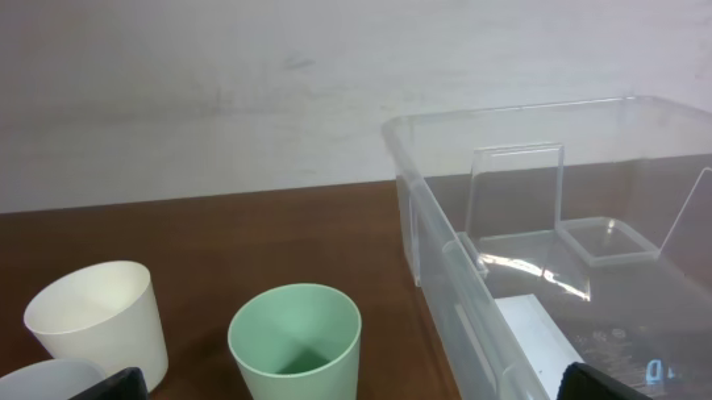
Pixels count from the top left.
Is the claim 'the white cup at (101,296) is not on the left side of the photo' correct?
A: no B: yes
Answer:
A
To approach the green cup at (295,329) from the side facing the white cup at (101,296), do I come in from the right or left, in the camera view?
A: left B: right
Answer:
A
